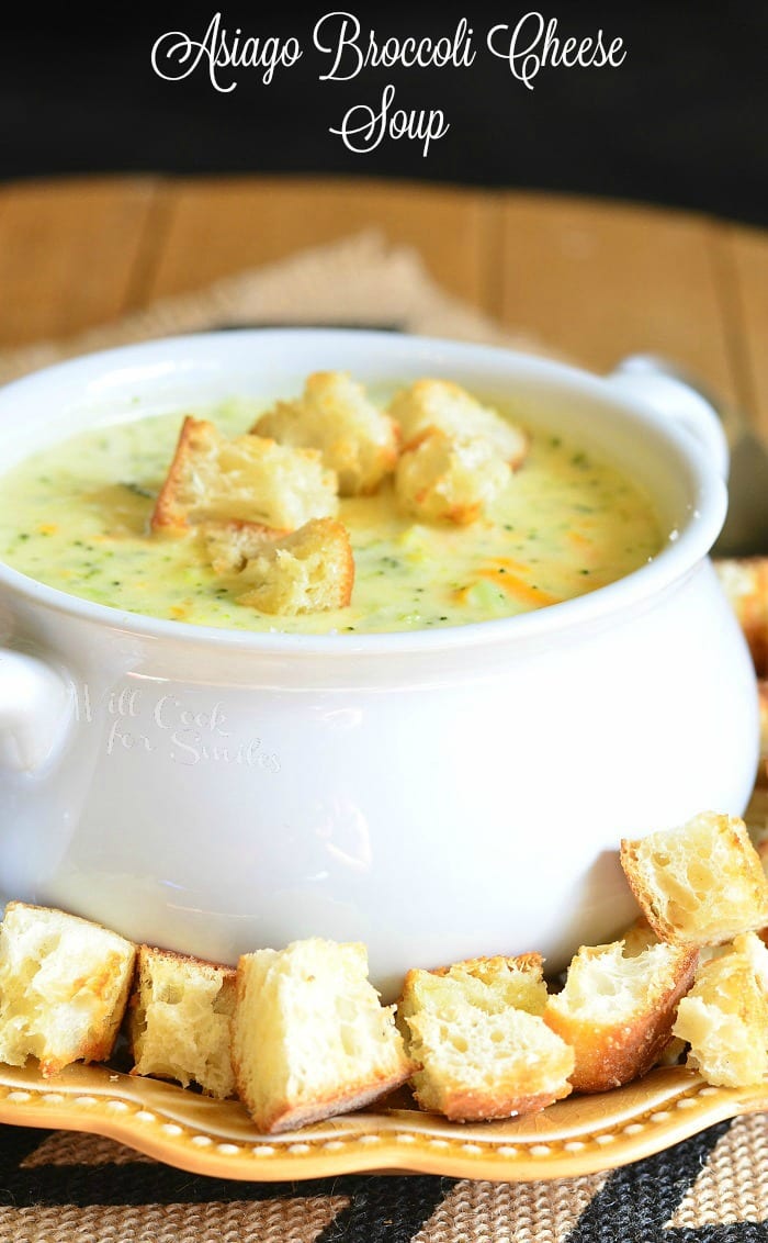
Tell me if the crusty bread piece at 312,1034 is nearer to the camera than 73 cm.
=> Yes
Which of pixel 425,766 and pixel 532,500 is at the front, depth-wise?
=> Pixel 425,766
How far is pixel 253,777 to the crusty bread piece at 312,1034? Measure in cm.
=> 5 cm
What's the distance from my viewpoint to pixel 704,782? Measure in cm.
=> 44 cm
